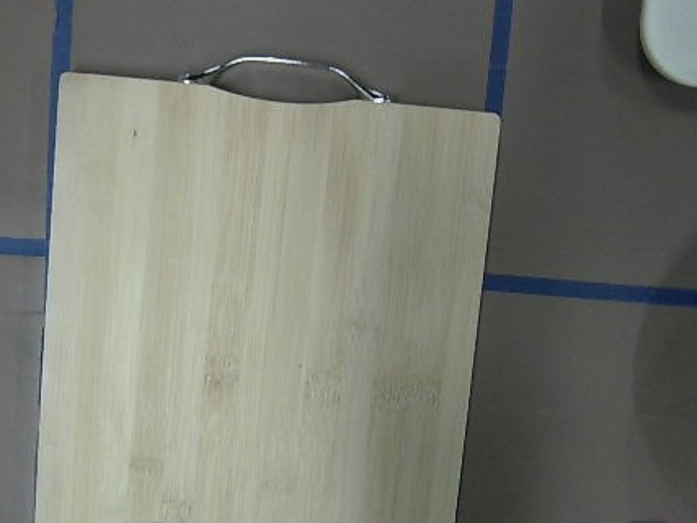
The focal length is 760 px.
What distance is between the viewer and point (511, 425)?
444 mm

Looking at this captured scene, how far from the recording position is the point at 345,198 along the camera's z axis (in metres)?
0.417

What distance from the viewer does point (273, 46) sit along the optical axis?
0.420m

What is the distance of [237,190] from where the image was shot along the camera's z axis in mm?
416

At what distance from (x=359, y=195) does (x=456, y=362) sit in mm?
108

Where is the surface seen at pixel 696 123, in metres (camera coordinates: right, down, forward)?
(0.194, -0.077, 0.429)

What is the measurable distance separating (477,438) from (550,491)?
54 millimetres

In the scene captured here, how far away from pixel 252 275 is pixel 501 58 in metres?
0.184

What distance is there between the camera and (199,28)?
0.418 meters

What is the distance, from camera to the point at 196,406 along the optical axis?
1.398ft

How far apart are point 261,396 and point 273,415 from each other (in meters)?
0.013

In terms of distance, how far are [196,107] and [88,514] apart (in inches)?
9.44

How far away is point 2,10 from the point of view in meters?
0.415

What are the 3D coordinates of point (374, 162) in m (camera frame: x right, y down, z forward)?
(0.014, -0.054, 0.416)

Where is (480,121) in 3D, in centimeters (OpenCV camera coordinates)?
(7.2, -7.6, 41.5)

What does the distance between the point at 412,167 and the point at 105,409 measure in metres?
0.220

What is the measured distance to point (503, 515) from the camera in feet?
1.471

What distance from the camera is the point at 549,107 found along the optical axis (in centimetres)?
42.7
